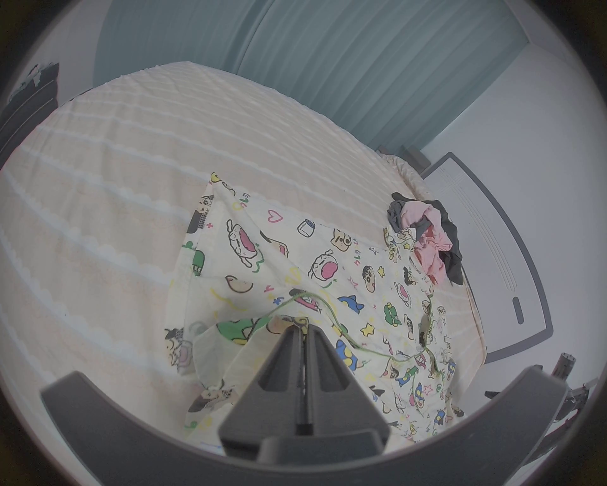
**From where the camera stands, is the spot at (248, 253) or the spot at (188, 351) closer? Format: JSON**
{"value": "spot at (188, 351)"}

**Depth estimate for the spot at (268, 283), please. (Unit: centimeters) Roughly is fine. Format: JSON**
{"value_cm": 18}

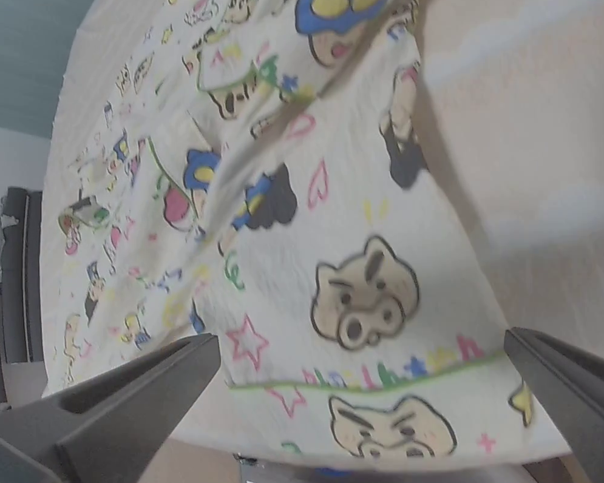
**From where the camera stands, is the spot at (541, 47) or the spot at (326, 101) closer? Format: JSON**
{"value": "spot at (541, 47)"}

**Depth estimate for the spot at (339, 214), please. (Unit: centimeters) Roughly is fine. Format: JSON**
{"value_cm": 12}

